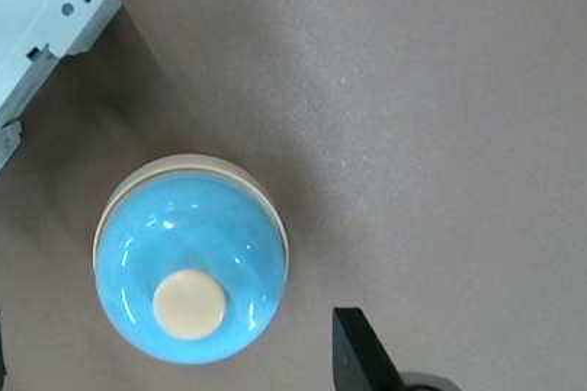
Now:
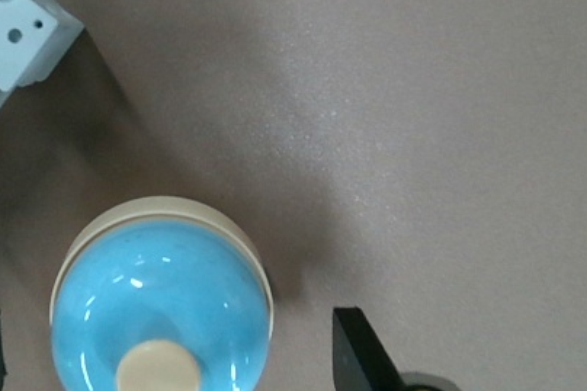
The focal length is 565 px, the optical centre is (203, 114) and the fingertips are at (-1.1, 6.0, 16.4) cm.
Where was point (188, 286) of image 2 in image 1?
[214, 227]
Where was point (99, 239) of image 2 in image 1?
[136, 189]
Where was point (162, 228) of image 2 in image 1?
[190, 180]
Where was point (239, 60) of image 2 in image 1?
[258, 33]
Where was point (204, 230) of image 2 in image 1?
[227, 181]
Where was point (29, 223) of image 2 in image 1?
[74, 177]
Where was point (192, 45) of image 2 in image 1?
[217, 20]
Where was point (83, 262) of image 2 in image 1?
[122, 209]
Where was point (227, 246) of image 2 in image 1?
[247, 195]
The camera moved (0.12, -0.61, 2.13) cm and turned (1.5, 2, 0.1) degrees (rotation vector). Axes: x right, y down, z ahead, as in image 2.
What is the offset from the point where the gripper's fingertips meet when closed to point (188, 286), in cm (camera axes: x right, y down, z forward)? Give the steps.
Match in image 1: (214, 227)
Lens distortion: small
Without the rotation = (214, 227) rotated by (-1.5, -2, -0.1) degrees = (194, 242)
Shift in y = 242 − 286 = -44 px
Pixels from centre = 242 − 114 = 128 px
Depth = (focal length × move down − pixels from centre × move ahead) / shift = (565 × (-0.61) − 128 × 2.13) / (-44) = (-344.65 − 272.64) / (-44) = -617.29 / (-44) = 14.0 cm
Right of the camera = (x − centre x) × depth / focal length = (188 − 203) × 14.0 / 565 = -0.4 cm
Down from the camera = (y − centre y) × depth / focal length = (286 − 114) × 14.0 / 565 = 4.3 cm
From the fingertips = (right, down, depth) − fingertips = (-0.4, 4.3, 14.0) − (-1.1, 6.0, 16.4) = (0.7, -1.7, -2.4) cm
Between the fingers? no
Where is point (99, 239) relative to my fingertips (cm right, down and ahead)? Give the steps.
Match in image 1: (136, 189)
Lens distortion: small
Without the rotation = (136, 189) rotated by (-1.5, -2, -0.1) degrees = (116, 205)
Shift in y = 205 − 239 = -34 px
Pixels from centre = 205 − 114 = 91 px
Depth = (focal length × move down − pixels from centre × move ahead) / shift = (565 × (-0.61) − 91 × 2.13) / (-34) = (-344.65 − 193.83) / (-34) = -538.48 / (-34) = 15.8 cm
Right of the camera = (x − centre x) × depth / focal length = (99 − 203) × 15.8 / 565 = -2.9 cm
Down from the camera = (y − centre y) × depth / focal length = (239 − 114) × 15.8 / 565 = 3.5 cm
From the fingertips = (right, down, depth) − fingertips = (-2.9, 3.5, 15.8) − (-1.1, 6.0, 16.4) = (-1.8, -2.5, -0.6) cm
Between the fingers? no
